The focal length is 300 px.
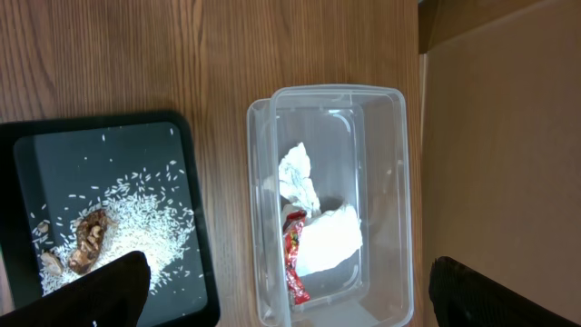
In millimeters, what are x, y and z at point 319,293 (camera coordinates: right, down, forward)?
(42, 202, 460)

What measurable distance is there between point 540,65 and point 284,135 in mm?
357

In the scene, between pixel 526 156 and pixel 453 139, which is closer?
pixel 526 156

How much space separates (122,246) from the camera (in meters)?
0.35

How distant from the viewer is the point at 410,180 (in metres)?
0.54

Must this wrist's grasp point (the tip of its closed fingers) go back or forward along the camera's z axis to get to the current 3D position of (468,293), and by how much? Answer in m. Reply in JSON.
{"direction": "back", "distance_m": 0.019}

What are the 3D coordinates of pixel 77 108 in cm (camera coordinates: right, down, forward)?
(-24.0, -6.3, 32.7)

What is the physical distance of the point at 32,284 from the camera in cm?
31.1

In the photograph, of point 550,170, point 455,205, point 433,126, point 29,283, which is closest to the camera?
point 29,283

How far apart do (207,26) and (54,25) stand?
0.17m

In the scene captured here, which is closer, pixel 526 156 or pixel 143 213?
pixel 143 213

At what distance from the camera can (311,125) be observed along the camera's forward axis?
0.44 meters

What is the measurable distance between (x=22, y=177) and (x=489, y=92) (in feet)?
2.03

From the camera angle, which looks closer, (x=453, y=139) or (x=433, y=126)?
(x=453, y=139)

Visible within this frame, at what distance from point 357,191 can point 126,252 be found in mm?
336

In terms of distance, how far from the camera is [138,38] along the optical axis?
35.0 cm

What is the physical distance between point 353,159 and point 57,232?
0.40 metres

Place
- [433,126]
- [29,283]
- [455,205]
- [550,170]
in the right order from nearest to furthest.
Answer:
[29,283], [550,170], [455,205], [433,126]

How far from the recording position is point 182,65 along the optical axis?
37.2cm

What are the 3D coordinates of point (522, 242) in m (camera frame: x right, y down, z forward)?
(0.313, 0.105, 0.396)

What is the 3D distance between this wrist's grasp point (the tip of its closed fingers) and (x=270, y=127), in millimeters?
238

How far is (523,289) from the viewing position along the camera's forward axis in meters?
0.40

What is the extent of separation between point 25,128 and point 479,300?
41.0 centimetres

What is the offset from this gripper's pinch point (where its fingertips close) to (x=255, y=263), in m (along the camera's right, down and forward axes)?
(-0.051, 0.107, 0.322)

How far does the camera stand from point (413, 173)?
543mm

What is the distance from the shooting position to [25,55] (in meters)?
0.31

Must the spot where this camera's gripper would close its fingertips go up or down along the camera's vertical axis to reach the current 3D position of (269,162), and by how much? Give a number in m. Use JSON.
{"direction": "up", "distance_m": 0.037}
